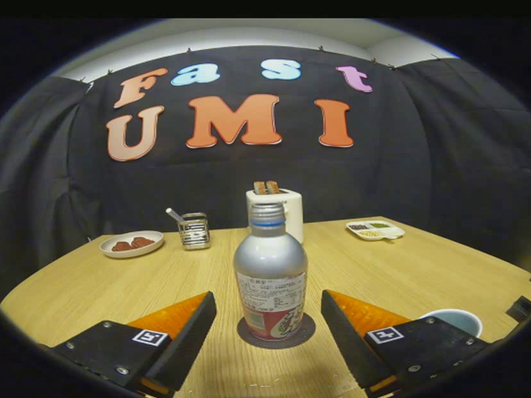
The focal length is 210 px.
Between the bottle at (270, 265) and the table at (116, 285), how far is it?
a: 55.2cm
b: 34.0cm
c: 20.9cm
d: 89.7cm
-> b
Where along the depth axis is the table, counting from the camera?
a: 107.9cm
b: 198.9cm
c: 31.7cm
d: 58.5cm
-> c
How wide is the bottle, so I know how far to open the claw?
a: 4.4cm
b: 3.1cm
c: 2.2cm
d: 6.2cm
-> d
